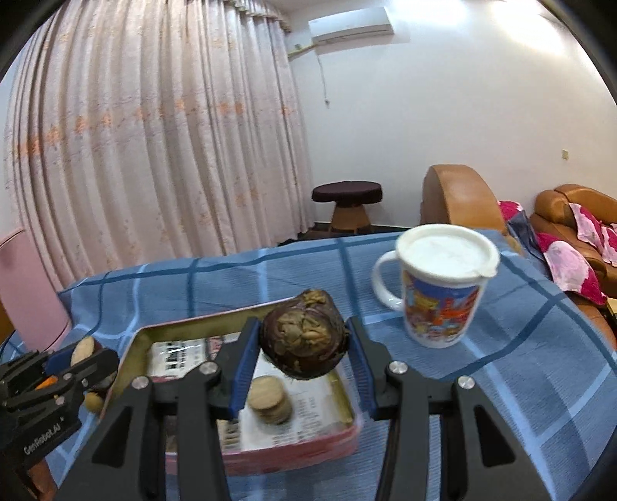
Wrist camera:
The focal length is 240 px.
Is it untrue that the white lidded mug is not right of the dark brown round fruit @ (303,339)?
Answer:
Yes.
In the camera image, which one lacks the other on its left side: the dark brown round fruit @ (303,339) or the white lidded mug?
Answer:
The dark brown round fruit.
